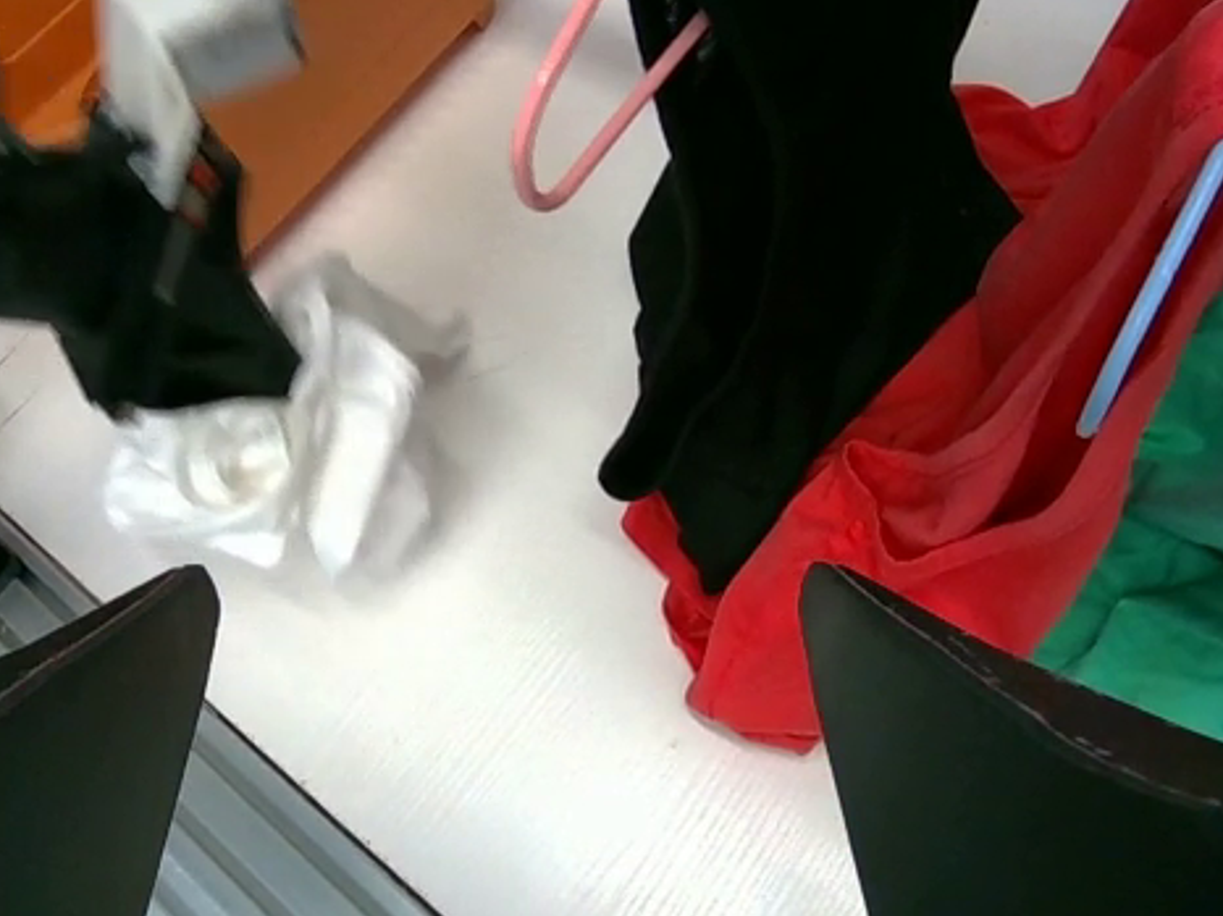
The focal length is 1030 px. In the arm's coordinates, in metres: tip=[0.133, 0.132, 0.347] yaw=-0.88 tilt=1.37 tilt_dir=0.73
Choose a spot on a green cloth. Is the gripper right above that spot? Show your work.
Green cloth: at (1205, 618)
Going straight down, the gripper lands at: (667, 866)
Offset right in the image ~ 0.206 m
Offset up in the image ~ 0.071 m
Image right, in the arm's axes = (cos(yaw), sin(yaw)) = (cos(-0.88), sin(-0.88)) = (0.637, -0.771)
Image up, in the arm's axes = (-sin(yaw), cos(yaw)) = (0.771, 0.637)
Move = offset right * image right + offset up * image up = 0.206 * (0.637, -0.771) + 0.071 * (0.771, 0.637) = (0.186, -0.114) m
New position = tip + move = (0.133, 0.132) + (0.186, -0.114) = (0.319, 0.018) m
Length of the move = sqrt(0.186**2 + (-0.114)**2) = 0.218 m
Lined up (within 0.02 m)? 0.218 >= 0.02, so no
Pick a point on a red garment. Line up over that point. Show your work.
Red garment: at (961, 492)
Going straight down, the gripper lands at: (667, 866)
Offset right in the image ~ 0.115 m
Offset up in the image ~ 0.100 m
Image right, in the arm's axes = (cos(yaw), sin(yaw)) = (cos(-0.88), sin(-0.88)) = (0.637, -0.771)
Image up, in the arm's axes = (-sin(yaw), cos(yaw)) = (0.771, 0.637)
Move = offset right * image right + offset up * image up = 0.115 * (0.637, -0.771) + 0.100 * (0.771, 0.637) = (0.150, -0.025) m
New position = tip + move = (0.133, 0.132) + (0.150, -0.025) = (0.283, 0.107) m
Length of the move = sqrt(0.150**2 + (-0.025)**2) = 0.152 m
Lined up already (within 0.02 m)? 0.152 >= 0.02, so no
